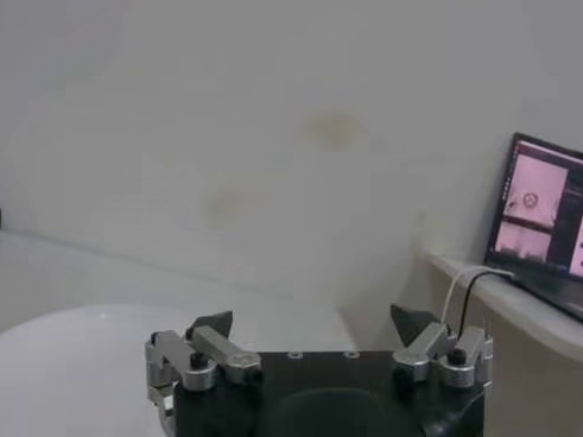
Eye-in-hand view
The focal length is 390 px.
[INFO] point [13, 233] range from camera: 671 mm
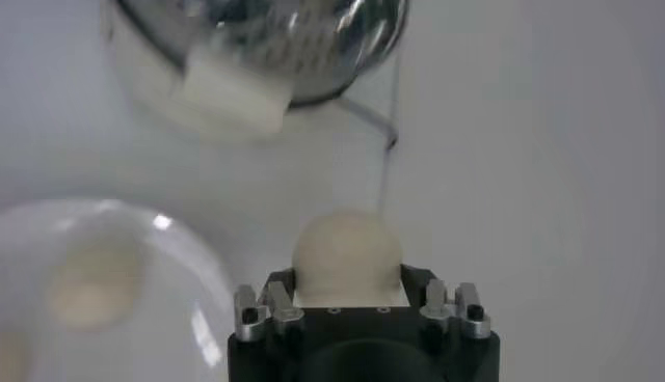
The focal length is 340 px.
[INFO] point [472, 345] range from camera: 144 mm
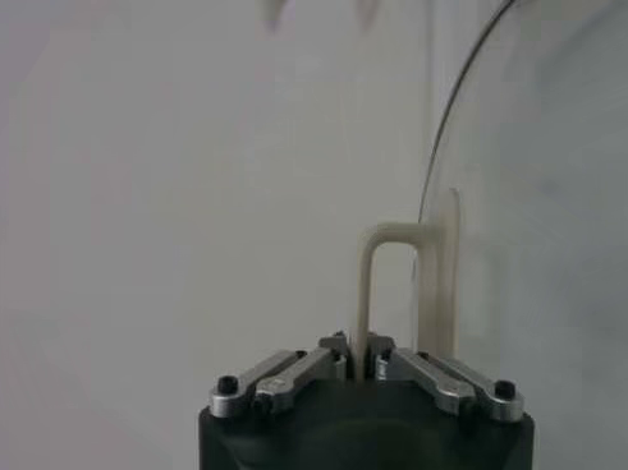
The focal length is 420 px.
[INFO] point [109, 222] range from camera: 565 mm
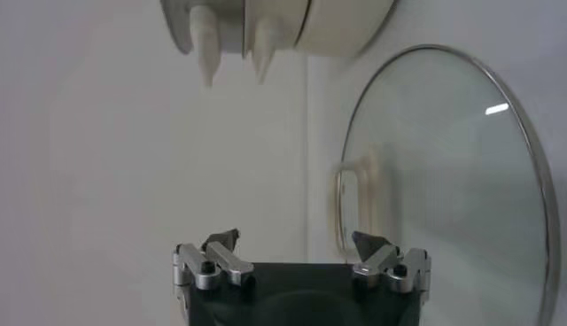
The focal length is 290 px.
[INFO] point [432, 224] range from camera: 243 mm
